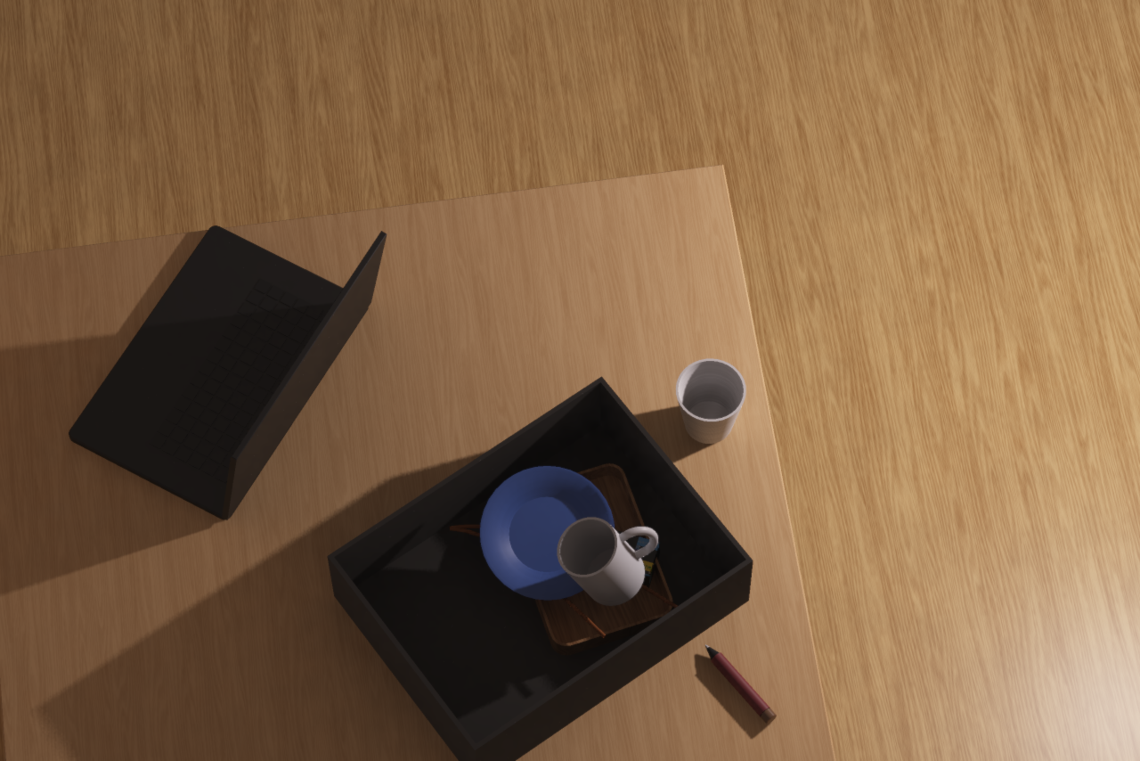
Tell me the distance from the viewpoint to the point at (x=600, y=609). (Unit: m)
4.05 m
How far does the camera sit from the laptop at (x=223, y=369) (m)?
4.19 m
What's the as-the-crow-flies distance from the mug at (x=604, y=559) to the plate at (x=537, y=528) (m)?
0.09 m
